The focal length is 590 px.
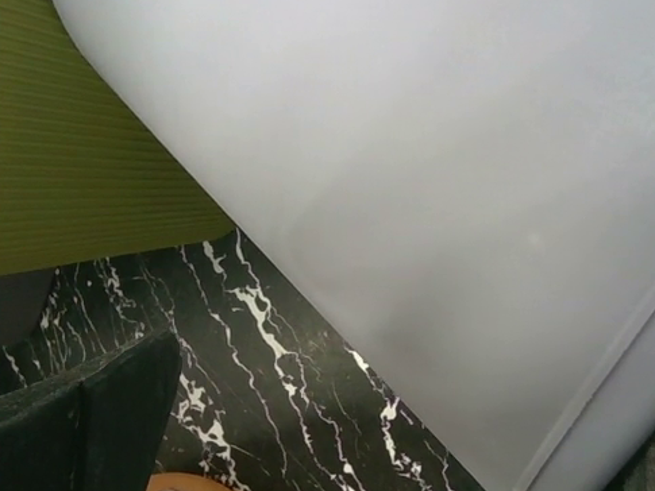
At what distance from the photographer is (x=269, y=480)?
440 mm

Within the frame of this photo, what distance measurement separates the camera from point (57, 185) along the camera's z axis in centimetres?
29.4

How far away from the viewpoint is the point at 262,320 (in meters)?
0.434

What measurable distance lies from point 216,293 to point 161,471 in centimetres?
17.5

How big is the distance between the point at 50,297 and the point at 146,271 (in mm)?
140

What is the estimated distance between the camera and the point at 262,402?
43.9 centimetres

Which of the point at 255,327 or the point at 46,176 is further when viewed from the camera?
the point at 255,327

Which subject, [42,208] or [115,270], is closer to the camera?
[42,208]

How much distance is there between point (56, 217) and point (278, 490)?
257mm

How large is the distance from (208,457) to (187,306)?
0.124 meters

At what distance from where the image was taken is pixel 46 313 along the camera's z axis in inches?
23.03

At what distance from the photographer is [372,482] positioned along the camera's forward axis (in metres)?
0.388

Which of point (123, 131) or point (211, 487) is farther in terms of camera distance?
point (211, 487)

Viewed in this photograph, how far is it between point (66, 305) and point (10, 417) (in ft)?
1.690

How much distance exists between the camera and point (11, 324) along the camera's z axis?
1.885ft

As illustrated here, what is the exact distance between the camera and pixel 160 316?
495mm

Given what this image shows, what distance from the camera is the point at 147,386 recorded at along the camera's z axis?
131 millimetres

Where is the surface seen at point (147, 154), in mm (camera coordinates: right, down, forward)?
(-97, -49, 333)

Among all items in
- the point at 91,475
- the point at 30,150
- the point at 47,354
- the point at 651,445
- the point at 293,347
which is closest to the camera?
the point at 651,445

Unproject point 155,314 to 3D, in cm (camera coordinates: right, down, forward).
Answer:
(-14.1, 5.8, 49.8)

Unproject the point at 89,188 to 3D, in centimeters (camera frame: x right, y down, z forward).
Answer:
(-12.0, -2.9, 31.1)

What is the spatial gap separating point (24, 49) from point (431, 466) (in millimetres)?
312

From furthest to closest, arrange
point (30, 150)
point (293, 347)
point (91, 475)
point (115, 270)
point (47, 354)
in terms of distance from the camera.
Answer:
point (47, 354), point (115, 270), point (293, 347), point (30, 150), point (91, 475)
